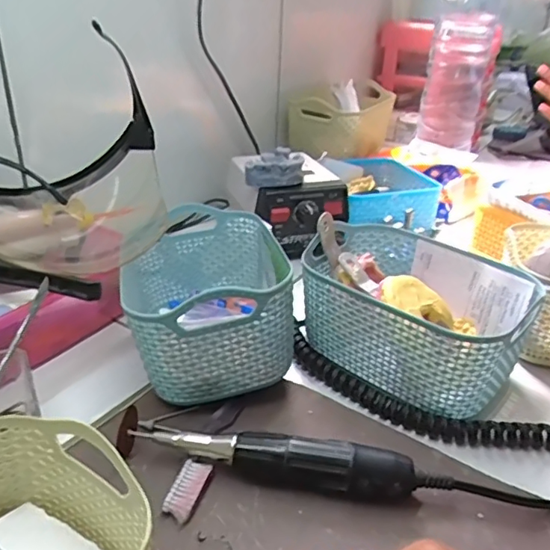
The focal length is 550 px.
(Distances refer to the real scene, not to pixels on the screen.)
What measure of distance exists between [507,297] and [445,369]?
10.0cm

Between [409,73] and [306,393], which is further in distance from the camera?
[409,73]

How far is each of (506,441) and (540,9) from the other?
2.282 metres

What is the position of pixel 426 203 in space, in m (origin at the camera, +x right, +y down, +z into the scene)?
(0.178, -0.084, 0.642)

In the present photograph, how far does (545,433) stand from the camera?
36.6 centimetres

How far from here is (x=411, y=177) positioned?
71.3 cm

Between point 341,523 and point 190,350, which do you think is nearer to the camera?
point 341,523

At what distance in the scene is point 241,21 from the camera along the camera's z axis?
964 mm

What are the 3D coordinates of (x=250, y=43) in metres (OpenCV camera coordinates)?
(-0.043, -0.411, 0.971)

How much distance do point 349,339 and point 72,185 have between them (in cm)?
27.6

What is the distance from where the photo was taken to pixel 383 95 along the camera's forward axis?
0.823 metres

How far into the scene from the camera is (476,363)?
13.73 inches

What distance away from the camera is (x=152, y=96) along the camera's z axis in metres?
0.663

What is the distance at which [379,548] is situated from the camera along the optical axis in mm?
299

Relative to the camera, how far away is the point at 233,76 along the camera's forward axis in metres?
1.000

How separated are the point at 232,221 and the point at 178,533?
0.876 feet

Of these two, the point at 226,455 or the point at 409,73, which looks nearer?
the point at 226,455

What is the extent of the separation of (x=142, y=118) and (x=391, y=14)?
2.137 ft

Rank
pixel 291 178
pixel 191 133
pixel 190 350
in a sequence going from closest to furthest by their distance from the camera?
pixel 190 350 < pixel 291 178 < pixel 191 133

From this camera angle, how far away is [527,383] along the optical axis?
430 mm

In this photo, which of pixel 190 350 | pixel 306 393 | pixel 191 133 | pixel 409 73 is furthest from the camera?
pixel 409 73

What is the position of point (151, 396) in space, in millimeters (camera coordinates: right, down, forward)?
(-89, 87, 392)

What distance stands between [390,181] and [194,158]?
26.6 centimetres
